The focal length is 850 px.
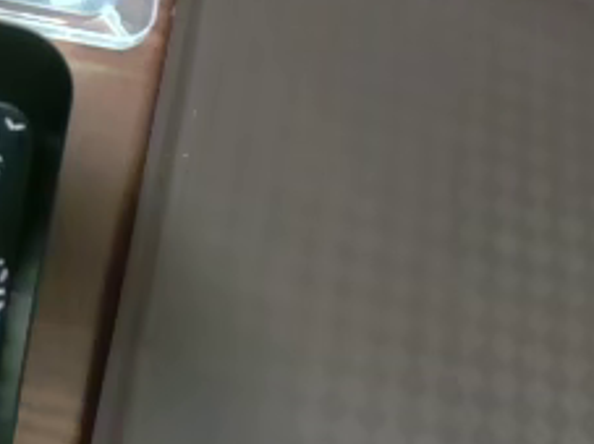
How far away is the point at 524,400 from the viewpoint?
1.281 feet

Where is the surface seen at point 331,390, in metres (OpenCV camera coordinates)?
(0.013, 0.070, 0.354)

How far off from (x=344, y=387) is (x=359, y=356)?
1.6cm

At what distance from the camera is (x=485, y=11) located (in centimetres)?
47.8

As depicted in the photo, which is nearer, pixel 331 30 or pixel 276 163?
pixel 276 163

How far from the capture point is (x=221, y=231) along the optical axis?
1.191 ft

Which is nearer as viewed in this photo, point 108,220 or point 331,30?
point 108,220

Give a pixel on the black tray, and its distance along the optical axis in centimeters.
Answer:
(48, 100), 33.9 centimeters

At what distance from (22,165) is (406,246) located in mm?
174

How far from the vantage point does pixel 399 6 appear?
456 mm

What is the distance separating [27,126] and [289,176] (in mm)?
117

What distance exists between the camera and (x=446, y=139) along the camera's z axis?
17.06 inches

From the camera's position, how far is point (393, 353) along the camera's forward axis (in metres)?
0.373

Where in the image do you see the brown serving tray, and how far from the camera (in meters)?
(435,285), 0.397 meters

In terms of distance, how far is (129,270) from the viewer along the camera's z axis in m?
0.333

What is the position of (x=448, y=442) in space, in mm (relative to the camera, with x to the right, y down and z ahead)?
(62, 93, 367)

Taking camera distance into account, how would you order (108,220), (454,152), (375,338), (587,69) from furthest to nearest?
(587,69) → (454,152) → (375,338) → (108,220)

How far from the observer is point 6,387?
290 millimetres

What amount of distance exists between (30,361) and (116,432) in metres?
0.043
